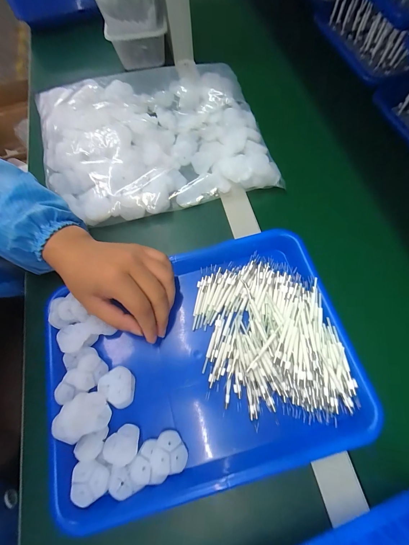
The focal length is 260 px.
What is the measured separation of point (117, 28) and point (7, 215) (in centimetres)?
38.2

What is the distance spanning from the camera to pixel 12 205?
0.979ft

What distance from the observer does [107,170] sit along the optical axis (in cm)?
36.6

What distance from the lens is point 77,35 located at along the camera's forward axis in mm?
480

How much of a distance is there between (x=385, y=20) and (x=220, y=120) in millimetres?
371

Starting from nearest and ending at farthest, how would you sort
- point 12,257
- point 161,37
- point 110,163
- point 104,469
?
point 104,469 < point 12,257 < point 110,163 < point 161,37

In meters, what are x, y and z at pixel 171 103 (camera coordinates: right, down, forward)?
(-0.057, -0.288, 0.436)

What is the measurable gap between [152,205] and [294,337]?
10.26 inches

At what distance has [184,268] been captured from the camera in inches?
13.57

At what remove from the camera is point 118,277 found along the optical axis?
26.0cm

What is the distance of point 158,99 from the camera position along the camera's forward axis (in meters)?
0.440

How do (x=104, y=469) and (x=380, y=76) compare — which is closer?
(x=104, y=469)

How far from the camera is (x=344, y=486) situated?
0.257 m

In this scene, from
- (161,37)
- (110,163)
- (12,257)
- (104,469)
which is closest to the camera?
(104,469)

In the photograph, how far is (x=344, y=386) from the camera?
267 millimetres

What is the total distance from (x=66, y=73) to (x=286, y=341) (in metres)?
0.680

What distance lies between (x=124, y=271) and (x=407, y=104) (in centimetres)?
52.6

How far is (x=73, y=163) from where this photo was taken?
1.195ft

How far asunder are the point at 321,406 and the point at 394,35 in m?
0.648

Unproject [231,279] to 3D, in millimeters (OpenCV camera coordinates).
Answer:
(35, 9, 330)

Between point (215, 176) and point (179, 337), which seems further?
point (215, 176)

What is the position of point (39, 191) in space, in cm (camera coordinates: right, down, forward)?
(-20.6, -10.1, 32.0)

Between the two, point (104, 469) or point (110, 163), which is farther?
point (110, 163)
